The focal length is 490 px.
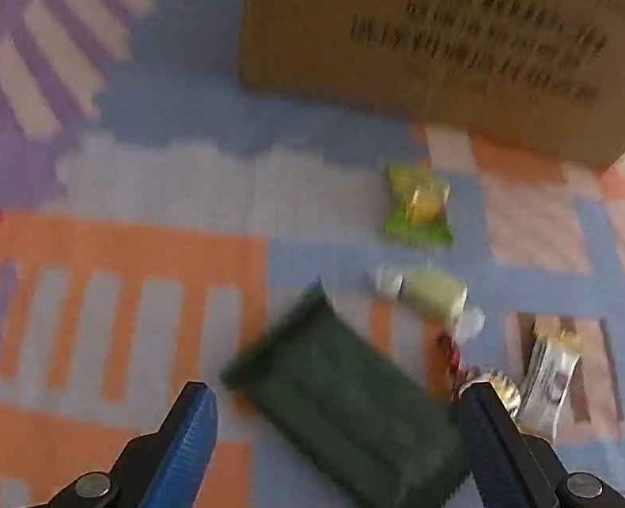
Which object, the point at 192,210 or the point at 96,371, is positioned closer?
the point at 96,371

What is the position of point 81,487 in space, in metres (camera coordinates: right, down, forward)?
(-0.042, 0.041, 0.072)

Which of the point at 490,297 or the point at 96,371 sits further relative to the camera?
the point at 490,297

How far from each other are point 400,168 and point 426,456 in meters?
0.139

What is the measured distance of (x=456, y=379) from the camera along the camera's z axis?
0.181m

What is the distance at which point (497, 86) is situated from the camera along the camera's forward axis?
226mm

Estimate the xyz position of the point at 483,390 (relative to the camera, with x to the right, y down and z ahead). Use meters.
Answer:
(0.039, 0.031, 0.104)

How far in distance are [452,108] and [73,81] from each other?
0.214 meters

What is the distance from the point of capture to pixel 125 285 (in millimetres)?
187

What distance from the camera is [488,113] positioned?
0.245 meters

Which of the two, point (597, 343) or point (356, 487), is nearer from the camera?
point (356, 487)

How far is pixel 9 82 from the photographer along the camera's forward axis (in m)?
0.241

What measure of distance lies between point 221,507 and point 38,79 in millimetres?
251

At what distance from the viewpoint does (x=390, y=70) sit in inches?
9.07

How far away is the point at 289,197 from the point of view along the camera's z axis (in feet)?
0.726

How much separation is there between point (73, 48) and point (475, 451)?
0.303 meters

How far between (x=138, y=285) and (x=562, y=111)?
22.8cm

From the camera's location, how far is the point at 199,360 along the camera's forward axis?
177 millimetres

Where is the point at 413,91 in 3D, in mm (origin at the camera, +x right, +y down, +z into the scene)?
(52, -85, 240)

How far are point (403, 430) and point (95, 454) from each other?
0.367 ft

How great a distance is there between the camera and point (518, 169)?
25.5 centimetres
